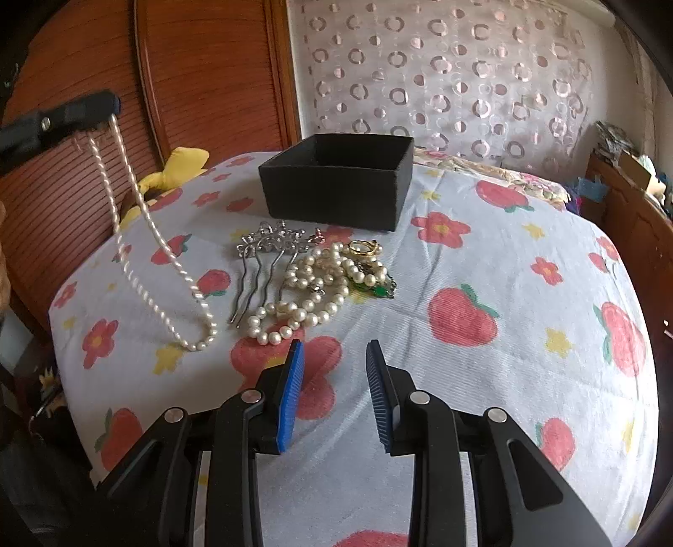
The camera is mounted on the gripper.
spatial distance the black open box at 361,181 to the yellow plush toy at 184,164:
63 cm
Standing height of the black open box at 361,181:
6 cm
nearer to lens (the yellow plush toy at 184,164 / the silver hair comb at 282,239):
The silver hair comb
